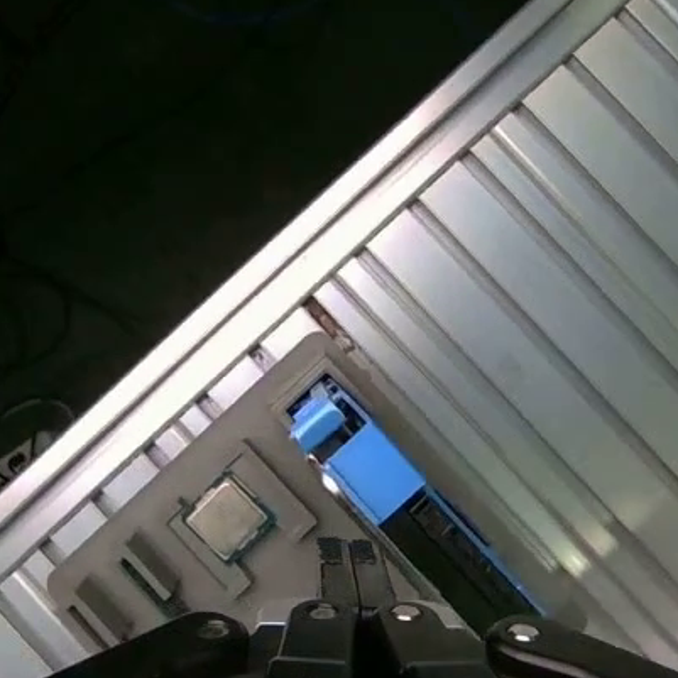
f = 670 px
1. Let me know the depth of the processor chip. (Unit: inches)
Around 13.7 inches
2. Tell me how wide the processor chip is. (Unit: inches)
Around 1.4 inches
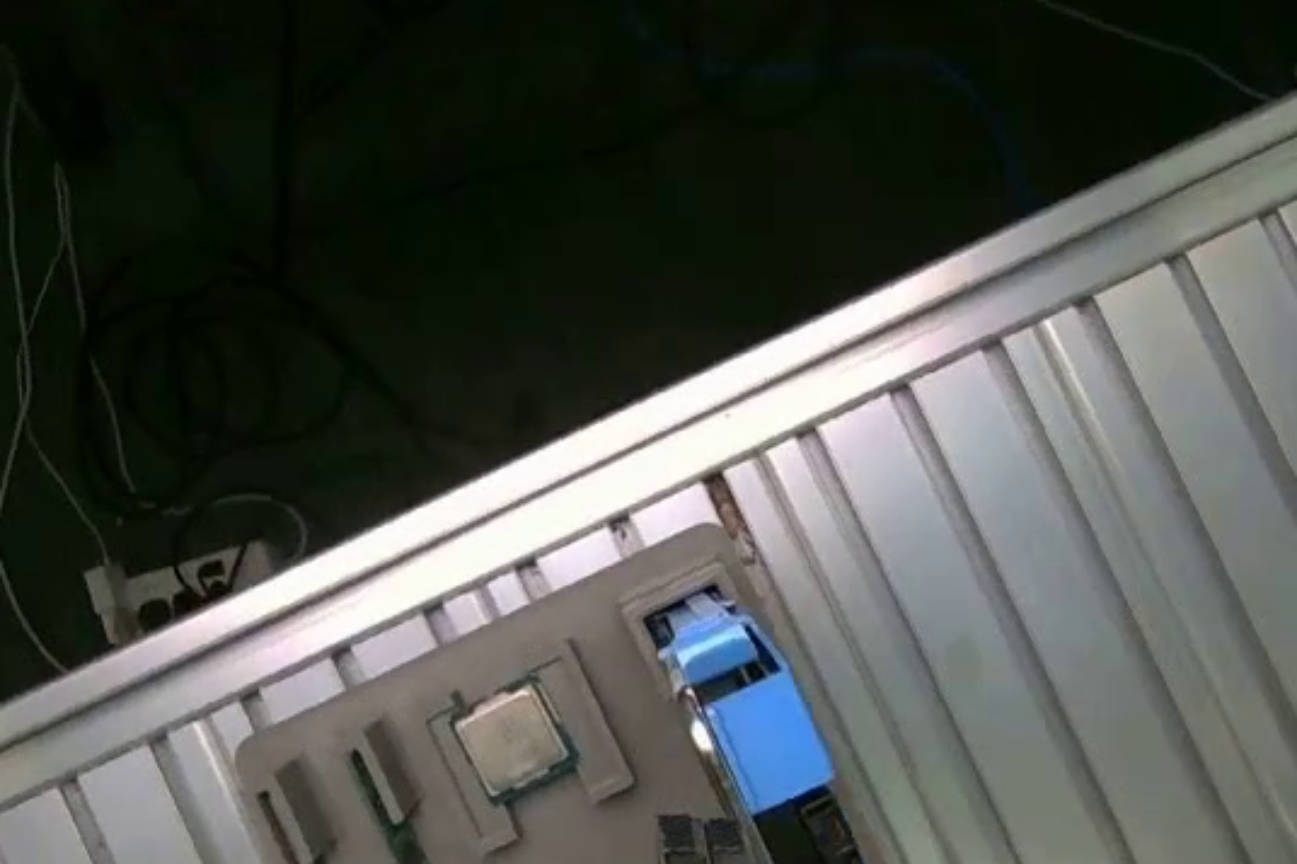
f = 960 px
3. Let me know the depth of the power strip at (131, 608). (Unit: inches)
Around 46.1 inches
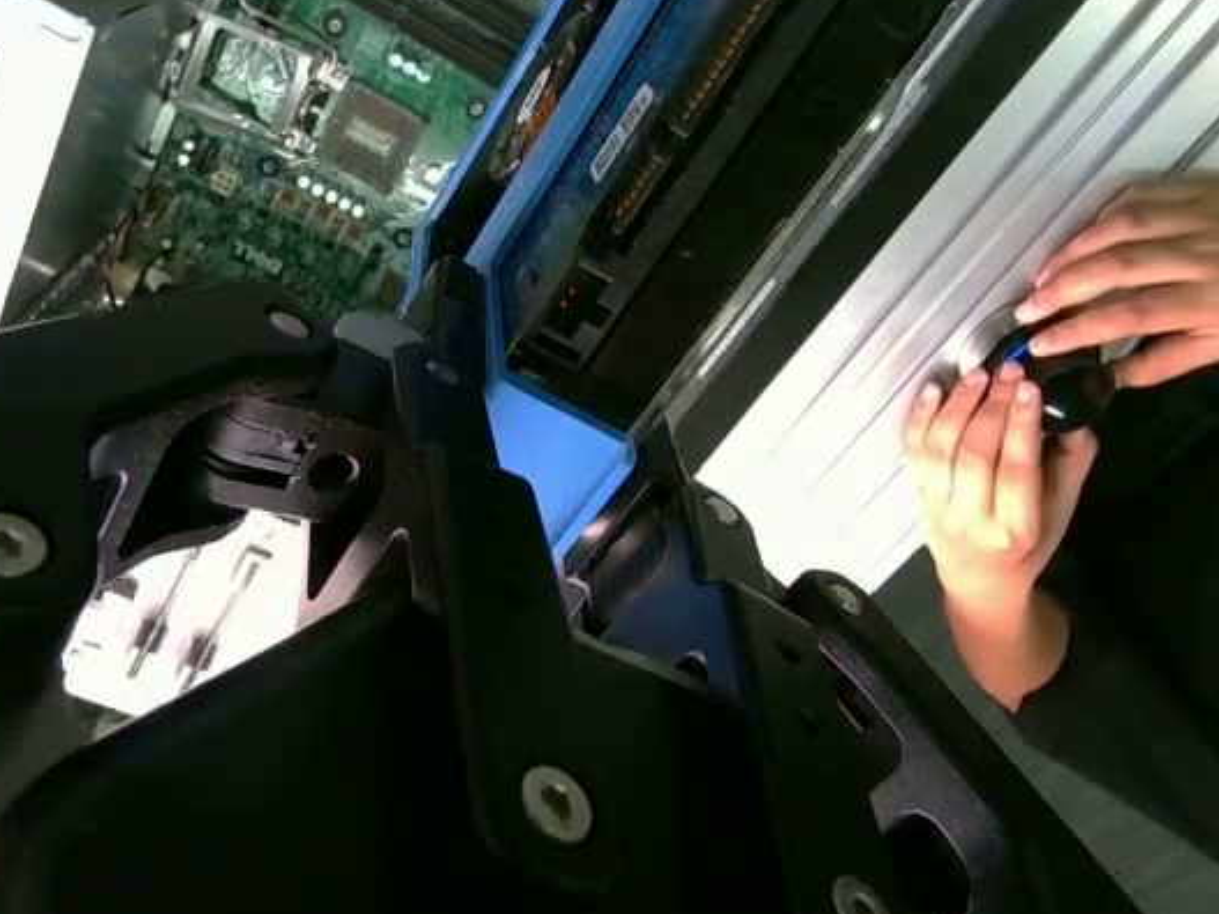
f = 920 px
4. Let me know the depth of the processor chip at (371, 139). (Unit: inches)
Around 17.3 inches
